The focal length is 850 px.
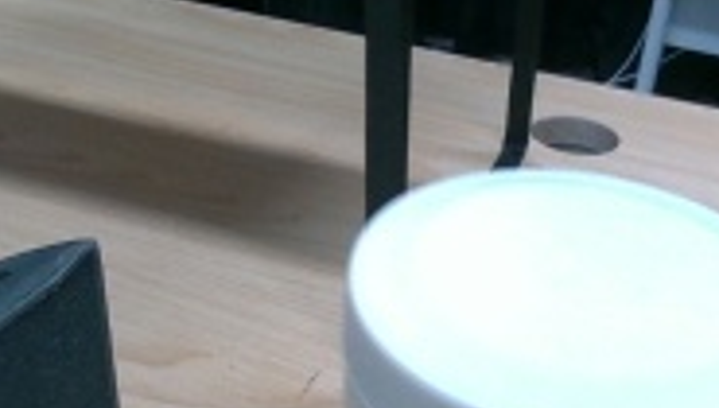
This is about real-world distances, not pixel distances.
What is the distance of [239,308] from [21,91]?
0.211 m

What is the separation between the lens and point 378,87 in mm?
203

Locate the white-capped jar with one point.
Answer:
[581, 402]

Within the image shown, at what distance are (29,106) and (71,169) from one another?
0.068 metres

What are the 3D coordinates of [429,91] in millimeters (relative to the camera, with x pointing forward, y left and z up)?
(465, -40, 62)

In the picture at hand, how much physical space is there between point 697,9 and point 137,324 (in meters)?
1.321

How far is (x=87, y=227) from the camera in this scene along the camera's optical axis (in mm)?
340

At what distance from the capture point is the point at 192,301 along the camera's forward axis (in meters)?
0.303

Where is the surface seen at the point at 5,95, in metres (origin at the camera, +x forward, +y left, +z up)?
(0.435, 0.173, 0.054)

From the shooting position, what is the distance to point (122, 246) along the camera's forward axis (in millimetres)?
331

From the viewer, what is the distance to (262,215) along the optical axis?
35.2 cm

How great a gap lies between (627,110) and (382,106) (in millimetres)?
292

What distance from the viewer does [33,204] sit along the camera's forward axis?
0.353 meters

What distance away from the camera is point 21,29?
51.2cm

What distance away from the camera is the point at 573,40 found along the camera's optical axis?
1639 millimetres
